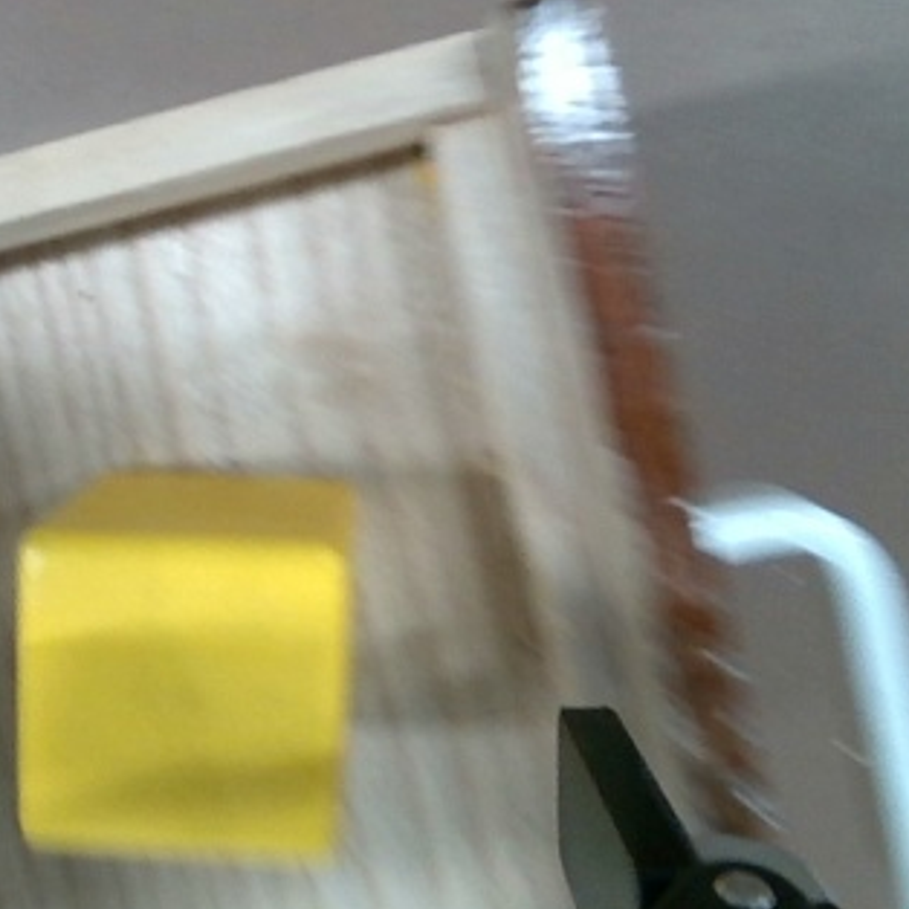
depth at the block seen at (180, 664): 153 mm
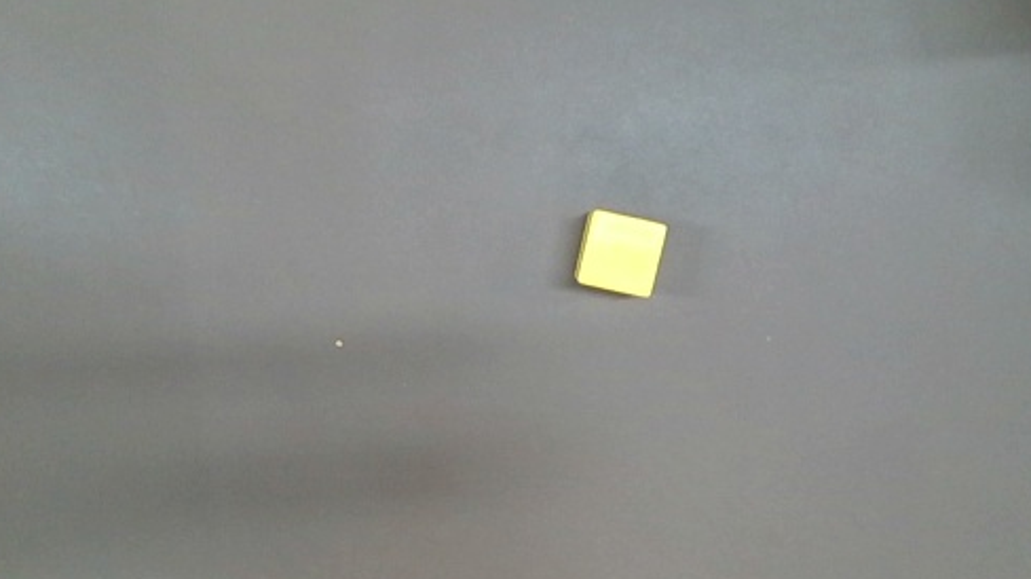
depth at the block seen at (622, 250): 549 mm
